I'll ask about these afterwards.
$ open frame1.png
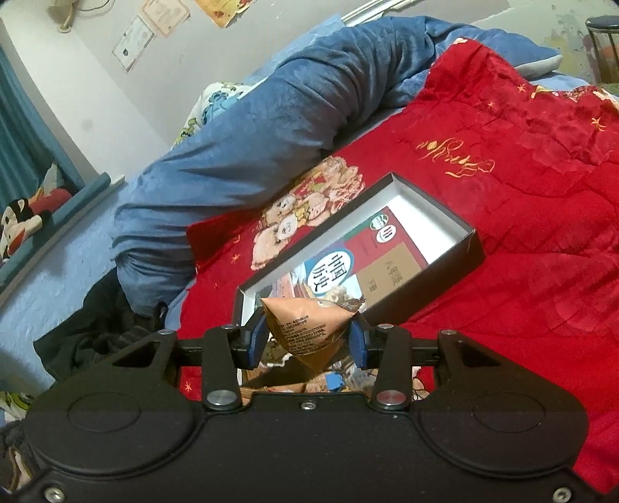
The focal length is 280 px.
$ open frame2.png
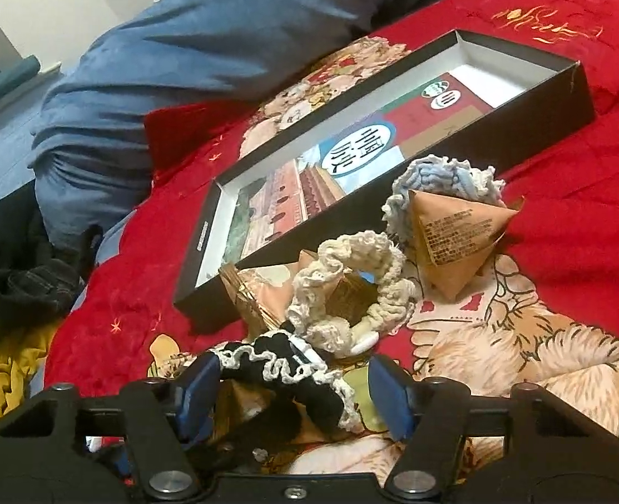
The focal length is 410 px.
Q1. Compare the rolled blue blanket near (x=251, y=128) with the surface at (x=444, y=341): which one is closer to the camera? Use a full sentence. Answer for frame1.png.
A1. In the depth comparison of the rolled blue blanket near (x=251, y=128) and the surface at (x=444, y=341), the closer one is the surface at (x=444, y=341).

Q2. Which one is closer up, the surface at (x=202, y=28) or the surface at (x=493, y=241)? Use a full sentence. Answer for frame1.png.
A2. In the depth comparison of the surface at (x=202, y=28) and the surface at (x=493, y=241), the closer one is the surface at (x=493, y=241).

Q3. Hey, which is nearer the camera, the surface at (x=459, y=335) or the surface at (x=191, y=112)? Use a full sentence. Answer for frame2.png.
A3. Of the surface at (x=191, y=112) and the surface at (x=459, y=335), the one nearer the lens is the surface at (x=459, y=335).

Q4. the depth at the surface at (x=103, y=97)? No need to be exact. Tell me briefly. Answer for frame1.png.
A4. The surface at (x=103, y=97) sits 1101 mm from the camera.

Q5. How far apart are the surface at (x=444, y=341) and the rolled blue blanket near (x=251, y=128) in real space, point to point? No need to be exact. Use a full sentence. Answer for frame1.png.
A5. The surface at (x=444, y=341) and the rolled blue blanket near (x=251, y=128) are 691 mm apart.

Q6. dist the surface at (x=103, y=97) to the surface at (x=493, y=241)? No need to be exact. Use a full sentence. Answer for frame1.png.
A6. The distance separating the surface at (x=103, y=97) and the surface at (x=493, y=241) is roughly 1722 mm.

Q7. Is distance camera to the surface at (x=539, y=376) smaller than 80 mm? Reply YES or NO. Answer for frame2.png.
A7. NO

